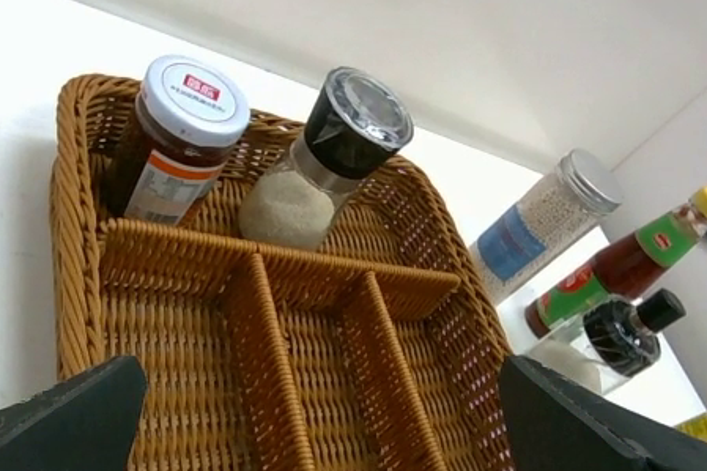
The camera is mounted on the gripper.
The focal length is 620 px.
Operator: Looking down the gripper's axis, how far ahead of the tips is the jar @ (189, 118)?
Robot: 0.202 meters
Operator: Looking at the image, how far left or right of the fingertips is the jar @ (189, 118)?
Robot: Left 0.075 meters
